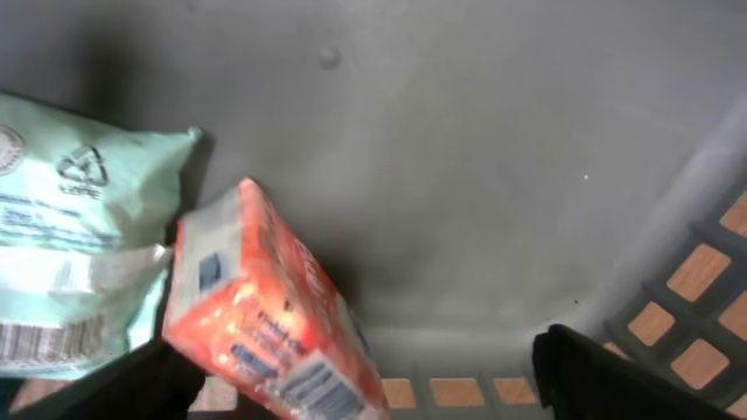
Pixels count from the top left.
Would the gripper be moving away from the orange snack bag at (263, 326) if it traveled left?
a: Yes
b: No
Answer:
b: No
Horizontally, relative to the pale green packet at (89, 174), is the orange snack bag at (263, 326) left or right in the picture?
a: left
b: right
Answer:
b: right
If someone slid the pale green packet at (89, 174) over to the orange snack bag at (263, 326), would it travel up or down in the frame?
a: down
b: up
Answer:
a: down
